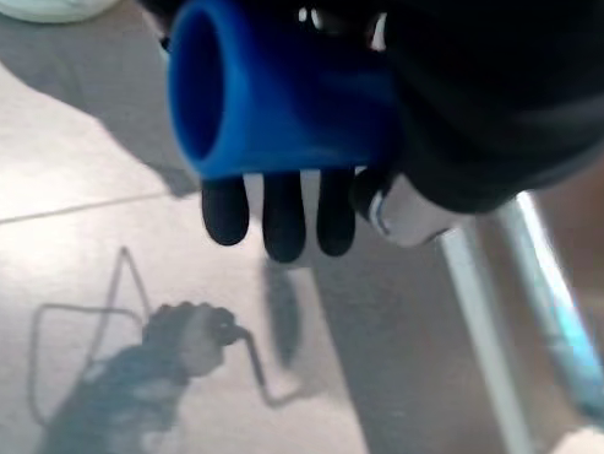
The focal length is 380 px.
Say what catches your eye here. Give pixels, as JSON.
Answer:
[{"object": "blue grip", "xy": [277, 101]}]

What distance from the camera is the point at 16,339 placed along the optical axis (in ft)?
1.25

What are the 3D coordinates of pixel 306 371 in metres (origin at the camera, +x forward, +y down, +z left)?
(0.489, 0.190, -0.007)

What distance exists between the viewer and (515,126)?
2.48 inches

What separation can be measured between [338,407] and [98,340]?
0.989 ft

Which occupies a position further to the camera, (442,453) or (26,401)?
(442,453)

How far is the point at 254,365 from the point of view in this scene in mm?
464

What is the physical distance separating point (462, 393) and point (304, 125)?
63.5cm

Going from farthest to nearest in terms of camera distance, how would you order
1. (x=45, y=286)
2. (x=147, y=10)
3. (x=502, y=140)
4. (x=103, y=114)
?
(x=103, y=114) → (x=45, y=286) → (x=147, y=10) → (x=502, y=140)

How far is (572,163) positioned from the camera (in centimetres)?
7.0

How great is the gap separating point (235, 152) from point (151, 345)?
40.7cm

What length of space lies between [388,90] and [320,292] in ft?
1.49

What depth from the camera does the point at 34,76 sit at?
1.511ft

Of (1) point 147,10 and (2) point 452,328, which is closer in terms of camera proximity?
(1) point 147,10

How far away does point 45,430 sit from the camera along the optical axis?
1.203 ft

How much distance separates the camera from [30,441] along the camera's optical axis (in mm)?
359

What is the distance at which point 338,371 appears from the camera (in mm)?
507

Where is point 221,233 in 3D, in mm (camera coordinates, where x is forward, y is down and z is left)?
(131, 2, 27)
